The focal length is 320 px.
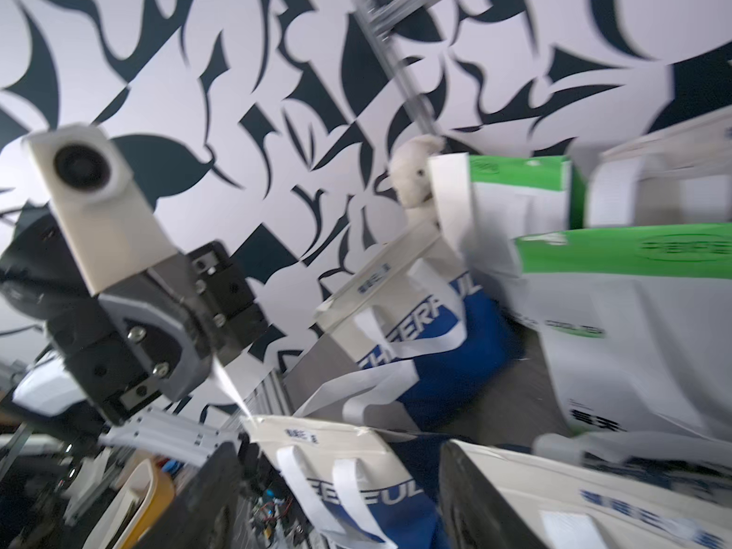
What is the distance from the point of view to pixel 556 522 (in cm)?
19.0

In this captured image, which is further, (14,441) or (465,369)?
(14,441)

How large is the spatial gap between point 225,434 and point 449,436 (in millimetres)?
363

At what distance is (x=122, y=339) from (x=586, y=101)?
2.199ft

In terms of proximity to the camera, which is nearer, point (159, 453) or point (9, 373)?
point (159, 453)

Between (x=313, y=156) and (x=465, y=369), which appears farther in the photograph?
(x=313, y=156)

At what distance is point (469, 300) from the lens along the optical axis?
16.36 inches

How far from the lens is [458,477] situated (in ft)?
0.252

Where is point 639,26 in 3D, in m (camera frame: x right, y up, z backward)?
(0.340, 0.287, -0.416)

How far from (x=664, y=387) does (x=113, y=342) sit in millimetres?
346

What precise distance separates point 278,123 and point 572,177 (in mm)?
584

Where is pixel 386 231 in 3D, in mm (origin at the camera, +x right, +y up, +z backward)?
(54, 114, -900)

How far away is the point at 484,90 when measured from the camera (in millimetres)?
649

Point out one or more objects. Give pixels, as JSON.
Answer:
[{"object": "receipt", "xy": [228, 388]}]

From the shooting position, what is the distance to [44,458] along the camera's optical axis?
1.011 meters

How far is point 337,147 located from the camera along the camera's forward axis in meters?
0.767

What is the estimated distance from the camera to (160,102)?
57.9 centimetres

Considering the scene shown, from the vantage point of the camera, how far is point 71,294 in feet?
0.657
